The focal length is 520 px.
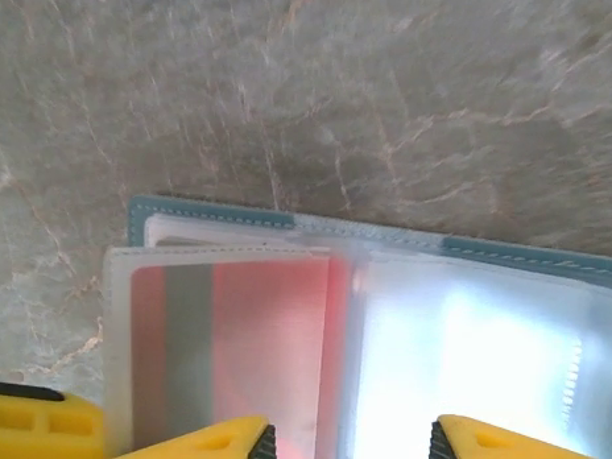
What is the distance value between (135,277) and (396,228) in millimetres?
65

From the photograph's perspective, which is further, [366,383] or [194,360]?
[366,383]

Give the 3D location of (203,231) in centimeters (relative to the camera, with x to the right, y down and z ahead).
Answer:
(-3.1, 0.1, 16.1)

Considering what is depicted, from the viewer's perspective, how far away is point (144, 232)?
175 mm

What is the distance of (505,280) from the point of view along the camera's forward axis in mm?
117

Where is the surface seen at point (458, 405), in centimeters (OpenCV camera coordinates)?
(3.8, 4.4, 12.5)

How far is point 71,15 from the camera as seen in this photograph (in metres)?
0.175

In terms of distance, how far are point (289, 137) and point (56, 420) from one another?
91 millimetres

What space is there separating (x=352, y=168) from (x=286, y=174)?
0.066 feet

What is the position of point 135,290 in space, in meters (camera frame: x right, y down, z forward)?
(-0.033, 0.012, 0.104)

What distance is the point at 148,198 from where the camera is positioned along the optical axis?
172mm

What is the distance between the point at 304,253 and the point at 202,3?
7.9 centimetres

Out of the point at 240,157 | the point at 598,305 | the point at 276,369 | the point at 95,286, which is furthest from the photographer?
the point at 95,286

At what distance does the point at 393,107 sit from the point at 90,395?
157mm

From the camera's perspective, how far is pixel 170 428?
0.113 meters

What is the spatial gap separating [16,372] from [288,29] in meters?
0.178

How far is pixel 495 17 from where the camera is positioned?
0.117 meters

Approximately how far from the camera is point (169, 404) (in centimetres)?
11.2

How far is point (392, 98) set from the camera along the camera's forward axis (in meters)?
0.131

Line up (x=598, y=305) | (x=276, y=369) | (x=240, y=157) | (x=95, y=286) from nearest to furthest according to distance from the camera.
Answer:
(x=598, y=305)
(x=276, y=369)
(x=240, y=157)
(x=95, y=286)

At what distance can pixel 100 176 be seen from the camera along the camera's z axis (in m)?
0.180

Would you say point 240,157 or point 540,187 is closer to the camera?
point 540,187

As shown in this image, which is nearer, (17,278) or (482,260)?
(482,260)
